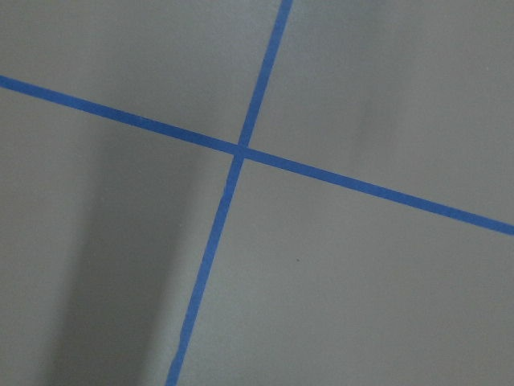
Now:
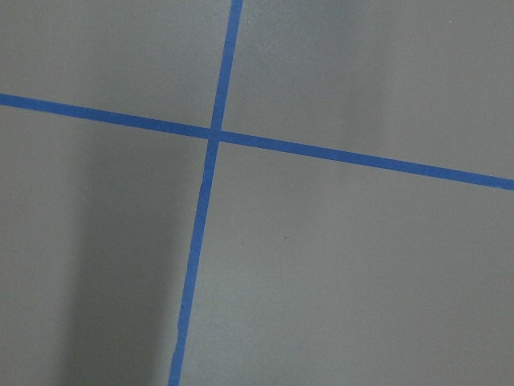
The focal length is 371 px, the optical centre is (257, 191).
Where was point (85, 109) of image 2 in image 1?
[116, 110]
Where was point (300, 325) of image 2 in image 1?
[301, 347]
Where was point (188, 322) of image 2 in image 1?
[191, 331]
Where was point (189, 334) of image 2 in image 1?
[190, 344]
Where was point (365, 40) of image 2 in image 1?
[400, 77]
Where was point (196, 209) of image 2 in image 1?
[213, 222]
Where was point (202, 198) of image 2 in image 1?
[221, 211]
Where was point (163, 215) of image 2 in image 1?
[180, 223]
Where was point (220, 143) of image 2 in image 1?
[245, 160]
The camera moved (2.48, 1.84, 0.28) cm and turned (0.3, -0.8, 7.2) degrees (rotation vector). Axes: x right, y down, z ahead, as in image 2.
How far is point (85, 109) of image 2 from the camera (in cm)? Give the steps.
In image 1: (116, 110)
Lens distortion: small
With the camera's turn undone = (116, 110) rotated by (-0.3, 0.8, -7.2) degrees = (113, 130)
Shift in x = 113 - 85 = 28 px
Pixels from centre = 113 - 257 = -144 px
Depth = (focal length * move right - pixels from centre * move ahead) / shift = (371 * 2.48 - (-144) * 0.28) / 28 = (920.08 - (-40.32)) / 28 = 960.4 / 28 = 34.3 cm
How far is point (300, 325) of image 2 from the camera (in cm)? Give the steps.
In image 1: (301, 347)
Lens distortion: small
With the camera's turn undone = (301, 347) rotated by (-0.3, 0.8, -7.2) degrees = (326, 343)
Shift in x = 326 - 300 = 26 px
Pixels from centre = 326 - 257 = 69 px
Depth = (focal length * move right - pixels from centre * move ahead) / shift = (371 * 2.48 - 69 * 0.28) / 26 = (920.08 - 19.32) / 26 = 900.76 / 26 = 34.6 cm
